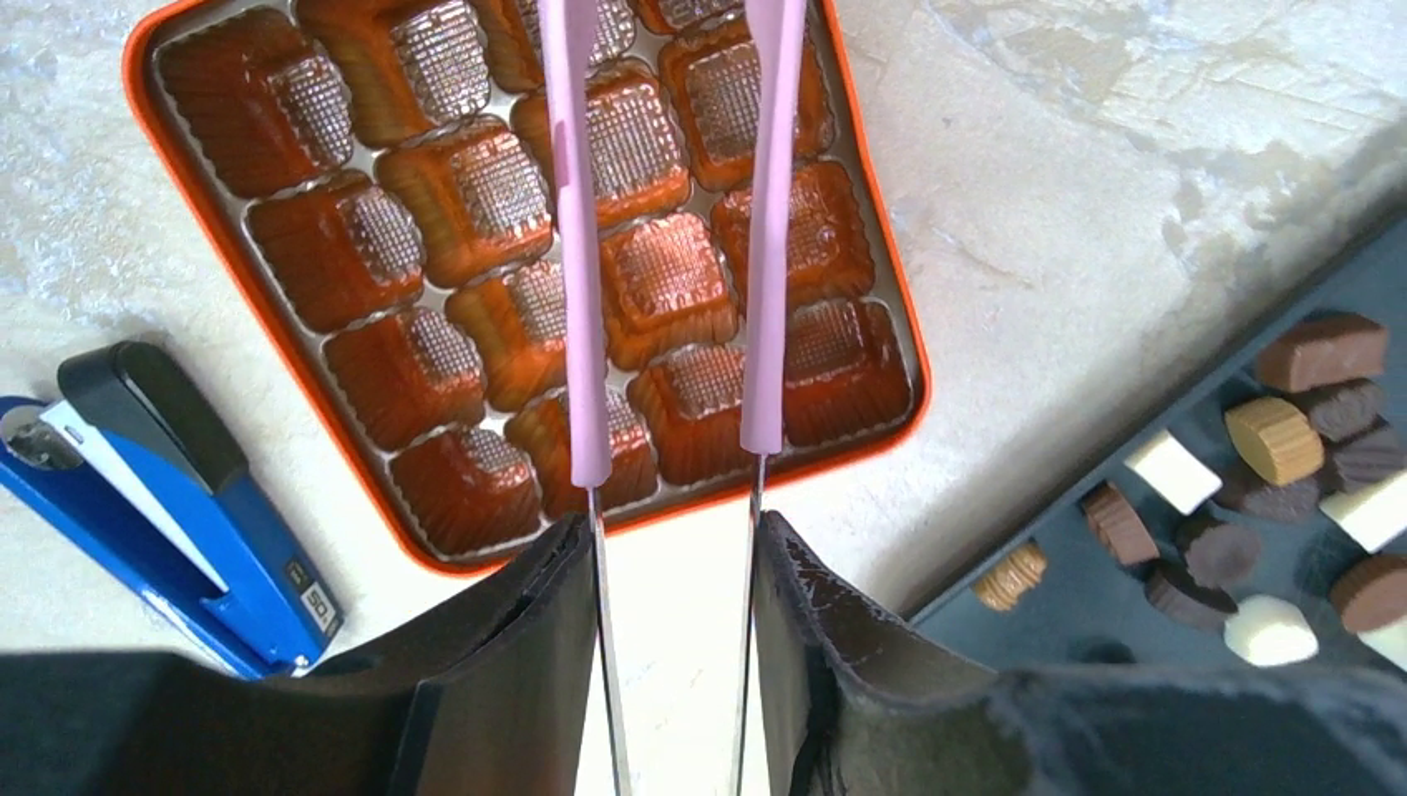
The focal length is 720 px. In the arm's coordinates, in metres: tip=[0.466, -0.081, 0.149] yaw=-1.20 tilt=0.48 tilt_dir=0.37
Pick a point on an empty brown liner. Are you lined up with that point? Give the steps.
Empty brown liner: pixel (664, 299)
Going straight down, the gripper lands at: (690, 377)
Error right in the picture ≈ -0.008 m
Error up in the picture ≈ 0.026 m
Picture right, in the arm's axes = (cos(yaw), sin(yaw)) = (cos(-1.20), sin(-1.20)) = (0.362, -0.932)
Picture up, in the arm's axes = (-sin(yaw), cos(yaw)) = (0.932, 0.362)
Move = error right × picture right + error up × picture up = -0.008 × (0.362, -0.932) + 0.026 × (0.932, 0.362) = (0.021, 0.017) m
Target = tip + move = (0.466, -0.081) + (0.021, 0.017) = (0.487, -0.064) m
Distance to move = √(0.021² + 0.017²) = 0.027 m
Lined up (within 0.02 m)? 0.027 ≥ 0.02, so no
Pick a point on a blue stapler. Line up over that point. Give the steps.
Blue stapler: pixel (166, 481)
Going straight down, the gripper lands at: (690, 377)
Error right in the picture ≈ -0.198 m
Error up in the picture ≈ -0.044 m
Picture right, in the arm's axes = (cos(yaw), sin(yaw)) = (cos(-1.20), sin(-1.20)) = (0.362, -0.932)
Picture up, in the arm's axes = (-sin(yaw), cos(yaw)) = (0.932, 0.362)
Move = error right × picture right + error up × picture up = -0.198 × (0.362, -0.932) + (-0.044) × (0.932, 0.362) = (-0.113, 0.169) m
Target = tip + move = (0.466, -0.081) + (-0.113, 0.169) = (0.353, 0.088) m
Distance to move = √((-0.113)² + 0.169²) = 0.203 m
Lined up to begin with (within 0.02 m)? 0.203 ≥ 0.02, so no
